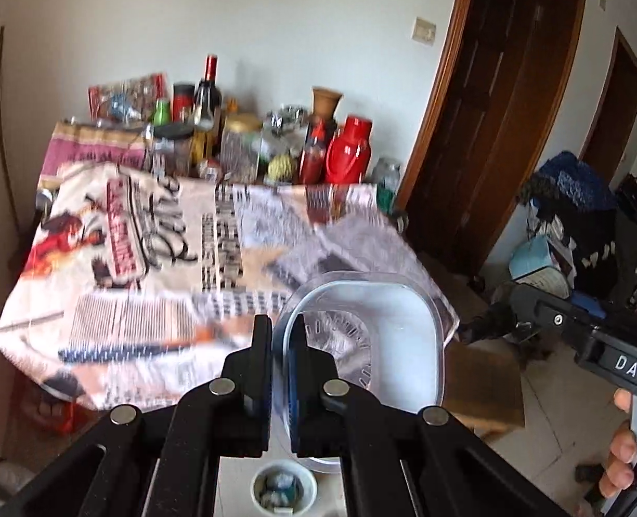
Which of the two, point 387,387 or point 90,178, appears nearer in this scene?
point 387,387

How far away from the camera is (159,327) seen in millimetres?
401

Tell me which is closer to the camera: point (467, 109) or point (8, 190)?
point (8, 190)

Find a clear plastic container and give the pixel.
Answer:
[384, 341]

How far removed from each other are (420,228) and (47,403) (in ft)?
7.686

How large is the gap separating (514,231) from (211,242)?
178.4 centimetres

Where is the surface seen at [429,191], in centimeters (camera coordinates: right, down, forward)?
(78.8, -45.7, 212.8)

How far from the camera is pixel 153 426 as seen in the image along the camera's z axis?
66 millimetres

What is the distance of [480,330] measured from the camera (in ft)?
0.610

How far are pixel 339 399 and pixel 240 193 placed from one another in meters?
0.683

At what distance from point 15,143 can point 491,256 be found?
8.144ft

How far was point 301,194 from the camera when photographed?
2.495 ft

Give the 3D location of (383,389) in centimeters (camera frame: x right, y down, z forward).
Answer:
(3.4, 6.6, 15.1)

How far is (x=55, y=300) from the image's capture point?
1.208 feet

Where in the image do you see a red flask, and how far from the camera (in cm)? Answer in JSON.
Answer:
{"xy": [347, 156], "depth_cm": 73.7}

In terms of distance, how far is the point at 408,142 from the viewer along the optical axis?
3.832 ft

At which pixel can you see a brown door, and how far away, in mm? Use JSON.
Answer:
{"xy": [488, 107], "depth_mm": 1557}

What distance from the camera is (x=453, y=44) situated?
0.899 meters

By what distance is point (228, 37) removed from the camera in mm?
746

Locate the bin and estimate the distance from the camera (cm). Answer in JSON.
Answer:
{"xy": [283, 487], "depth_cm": 76.3}

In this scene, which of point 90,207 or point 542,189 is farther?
point 542,189
